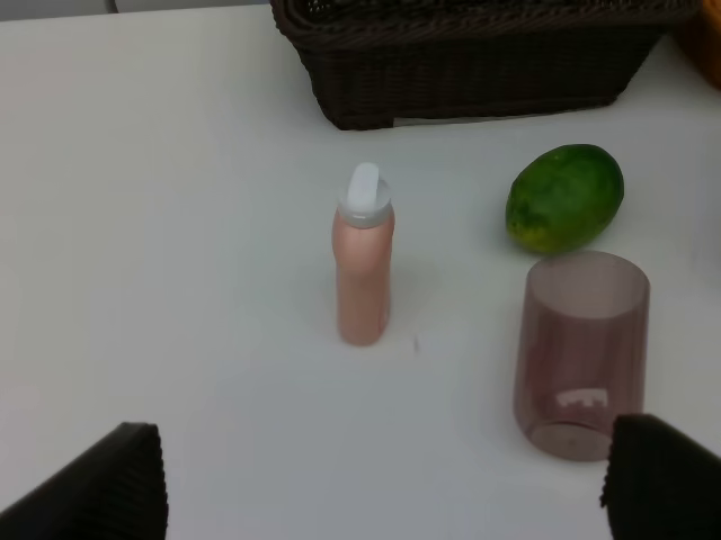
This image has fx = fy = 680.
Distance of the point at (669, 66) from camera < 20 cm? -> no
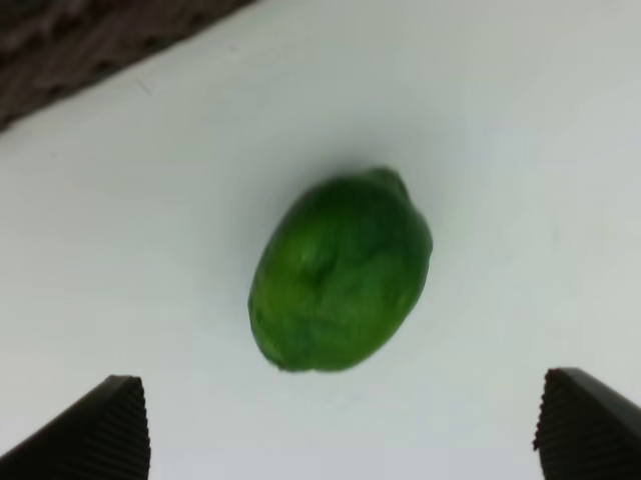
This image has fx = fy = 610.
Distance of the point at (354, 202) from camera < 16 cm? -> no
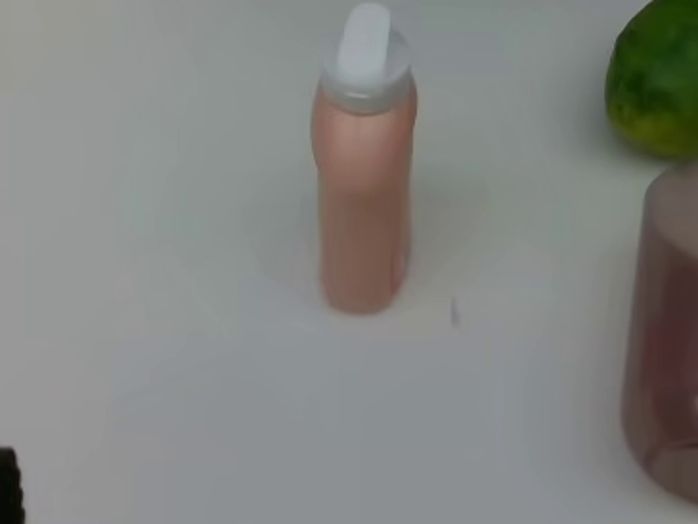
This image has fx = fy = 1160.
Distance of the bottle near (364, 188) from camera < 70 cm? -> yes
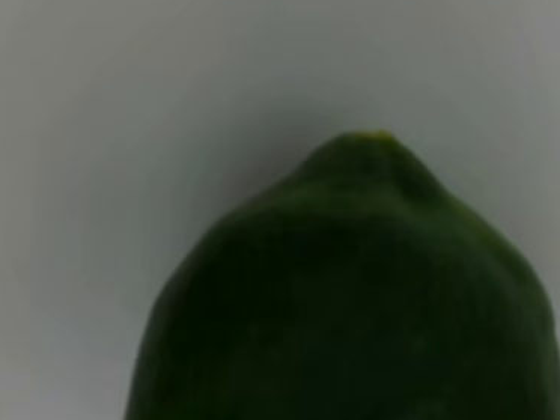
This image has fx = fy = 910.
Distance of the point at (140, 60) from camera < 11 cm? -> no
